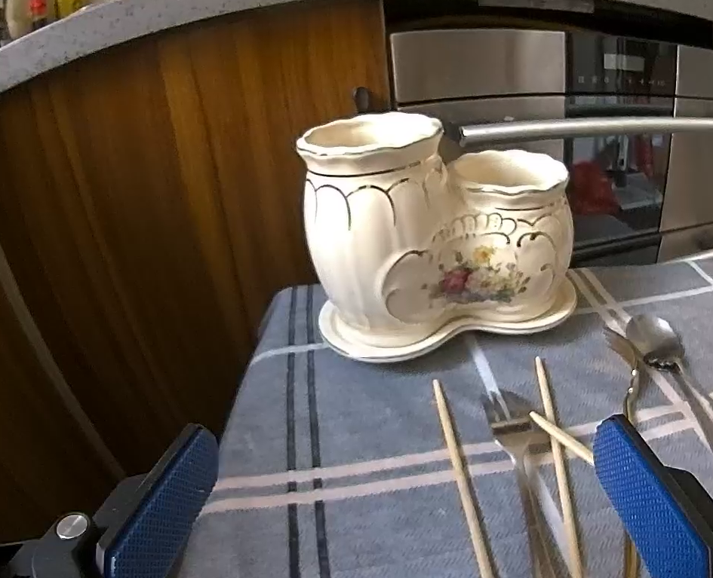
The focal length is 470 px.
Question: What's the distance to point x=226, y=104 from the camera position in cm? Leave out the unit.
Answer: 40.7

Question: Give me the direct distance from point x=567, y=122 to point x=226, y=104. Measure in cm. Leave out the unit.
Answer: 34.5

Question: I'd like the distance from the camera to point x=222, y=465. Measure in cm. Leave out the unit.
Answer: 25.4

Question: Which one is more distant from the lens: point x=308, y=59 or point x=295, y=371?
Answer: point x=308, y=59

Question: What's the distance to point x=517, y=471 from the camera position in cm? Leave out the unit.
Answer: 22.3

Question: Where along the depth axis is point x=567, y=122, counting from the camera in cm? Leave out the unit.
Answer: 43.0

